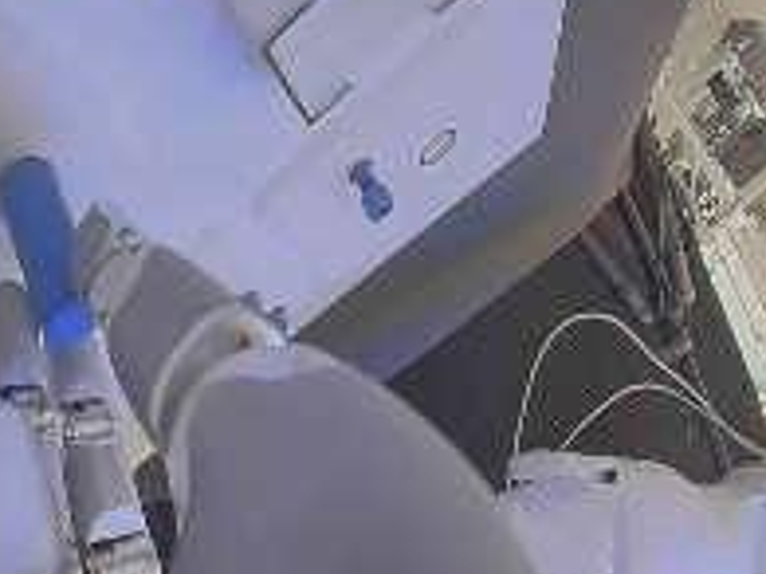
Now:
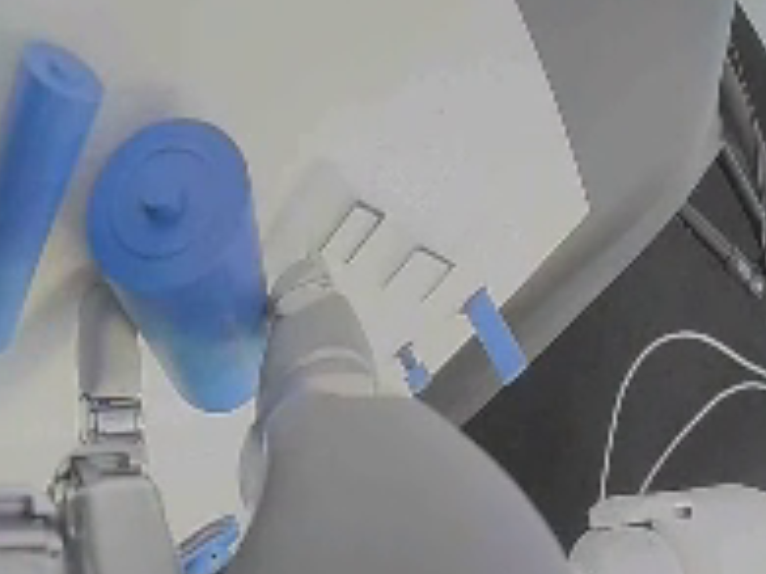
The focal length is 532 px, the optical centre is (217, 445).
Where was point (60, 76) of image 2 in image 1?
moved
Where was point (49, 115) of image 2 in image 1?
moved
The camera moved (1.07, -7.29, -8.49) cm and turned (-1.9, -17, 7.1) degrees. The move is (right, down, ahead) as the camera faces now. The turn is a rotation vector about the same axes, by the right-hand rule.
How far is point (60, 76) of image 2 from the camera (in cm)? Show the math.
Same point in image 1: it moved, so can't triangulate
Estimated depth ≈ 7.1 cm
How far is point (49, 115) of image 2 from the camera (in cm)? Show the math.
Same point in image 1: it moved, so can't triangulate
Estimated depth ≈ 7.1 cm
